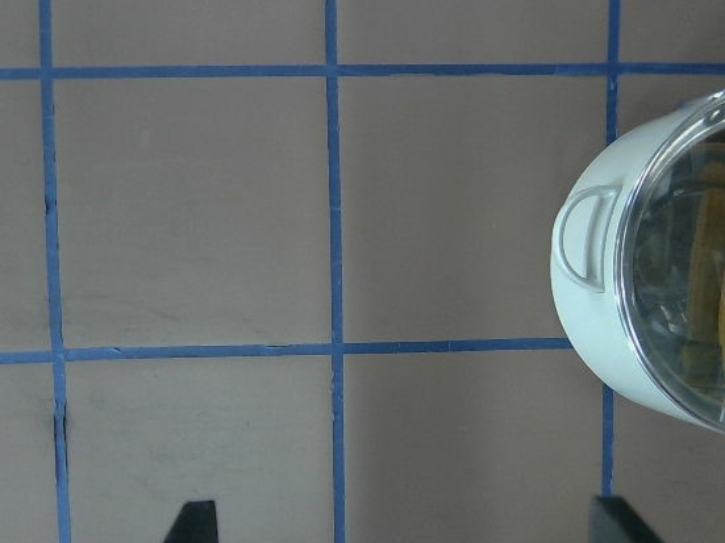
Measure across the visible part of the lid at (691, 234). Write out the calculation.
Physical size ≈ 19.8 cm
Edges: (691, 115), (691, 413)
Apparent size = 413 - 115 = 298 px
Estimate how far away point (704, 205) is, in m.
0.50
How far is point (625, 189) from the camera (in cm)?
40.3
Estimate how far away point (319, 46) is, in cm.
51.8
